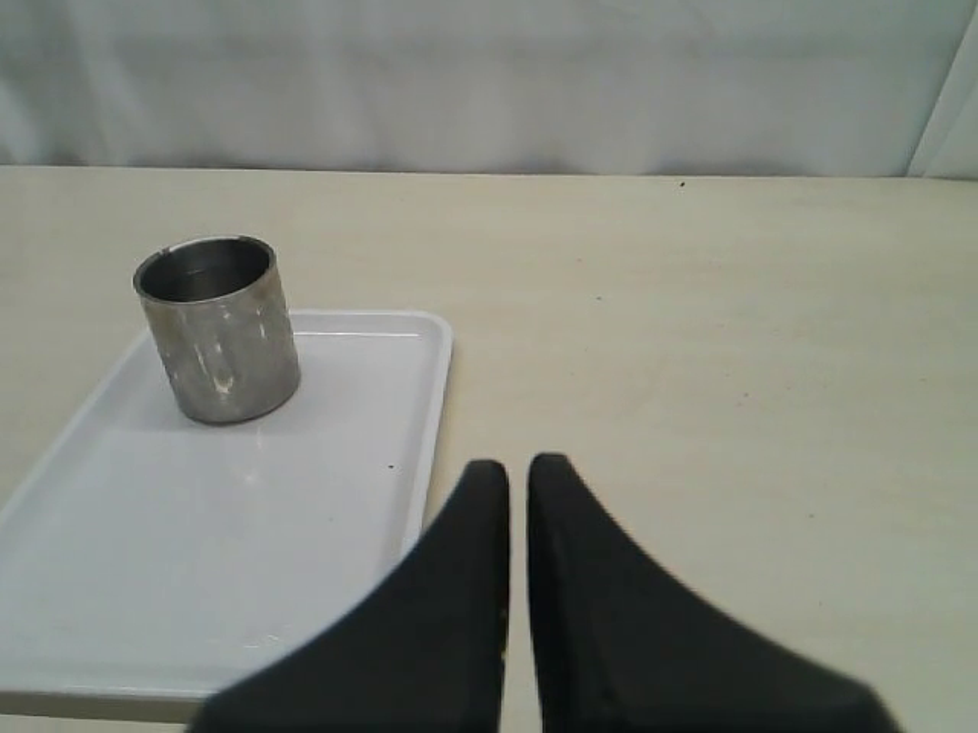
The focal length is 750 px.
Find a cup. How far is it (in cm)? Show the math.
Pixel: (242, 324)
Edge pixels: (197, 240), (241, 420)
Size in the image = sqrt((241 - 197)^2 + (420 - 240)^2) = 185 px
Real size: about 10.1 cm
Distance from the camera = focal length * real size / size in the image = 750 * 10.1 / 185 = 40.9 cm
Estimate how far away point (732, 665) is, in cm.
6.2
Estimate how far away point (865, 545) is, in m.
0.35
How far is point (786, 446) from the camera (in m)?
0.40
